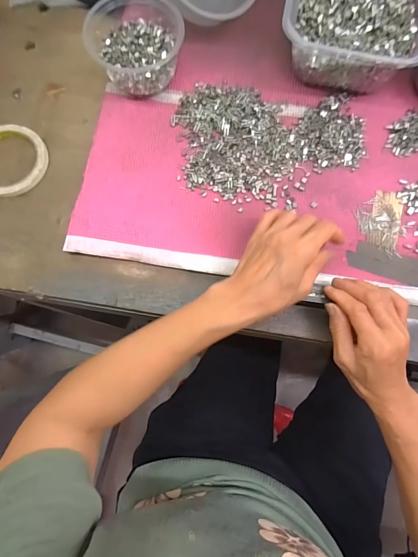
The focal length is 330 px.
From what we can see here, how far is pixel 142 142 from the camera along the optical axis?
1.440 ft

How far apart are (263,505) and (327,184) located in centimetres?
38.7

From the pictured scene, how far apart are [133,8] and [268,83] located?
0.630 feet

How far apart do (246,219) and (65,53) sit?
353mm

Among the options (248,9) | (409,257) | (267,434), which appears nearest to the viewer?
(409,257)

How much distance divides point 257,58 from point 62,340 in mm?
831

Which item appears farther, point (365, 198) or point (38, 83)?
point (38, 83)

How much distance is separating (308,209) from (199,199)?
0.135 metres

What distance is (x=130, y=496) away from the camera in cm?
44.0

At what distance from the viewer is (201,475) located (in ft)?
1.350

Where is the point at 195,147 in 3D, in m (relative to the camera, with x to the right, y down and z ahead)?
(-0.016, -0.167, 0.432)

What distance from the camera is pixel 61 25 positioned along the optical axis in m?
0.498

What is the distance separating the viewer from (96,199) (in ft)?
1.385

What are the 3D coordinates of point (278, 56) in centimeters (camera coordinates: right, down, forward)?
(9.3, -29.5, 44.9)

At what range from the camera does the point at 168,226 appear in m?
0.411

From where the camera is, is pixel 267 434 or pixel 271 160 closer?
pixel 271 160

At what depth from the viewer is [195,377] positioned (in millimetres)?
590

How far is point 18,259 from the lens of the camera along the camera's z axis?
0.419 m

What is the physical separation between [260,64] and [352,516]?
0.619 meters

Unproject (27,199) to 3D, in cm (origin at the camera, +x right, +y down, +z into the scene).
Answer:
(-22.9, -10.0, 43.2)

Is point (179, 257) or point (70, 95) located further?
point (70, 95)

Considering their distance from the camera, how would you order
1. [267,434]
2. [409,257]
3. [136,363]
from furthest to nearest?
1. [267,434]
2. [409,257]
3. [136,363]

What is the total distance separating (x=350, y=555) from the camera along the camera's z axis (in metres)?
0.406
